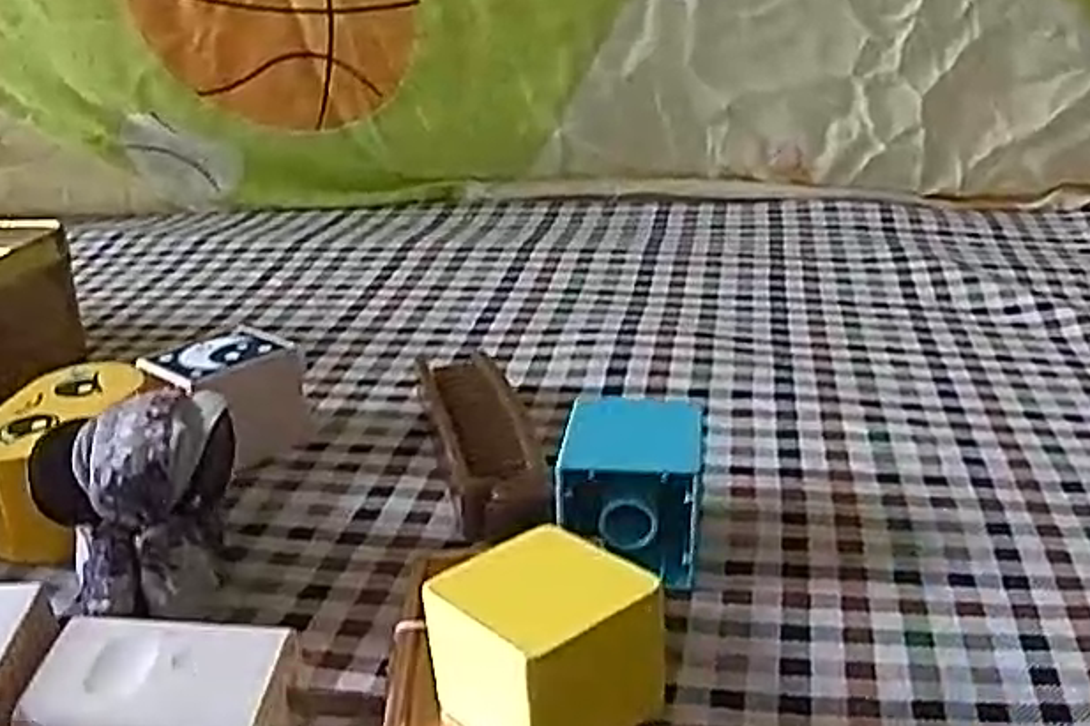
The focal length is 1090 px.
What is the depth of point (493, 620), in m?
0.162
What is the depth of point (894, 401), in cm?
32.4
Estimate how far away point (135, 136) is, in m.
0.547
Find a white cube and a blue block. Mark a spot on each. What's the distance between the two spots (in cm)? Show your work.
White cube: pixel (248, 368), depth ≈ 29.5 cm
Blue block: pixel (631, 463), depth ≈ 23.3 cm
Difference across the image ≈ 10.2 cm
Depth difference = 29.5 − 23.3 = 6.2 cm
Straight-line distance = √(difference across the image² + depth difference²) = √(10.2² + 6.2²) = 11.9 cm
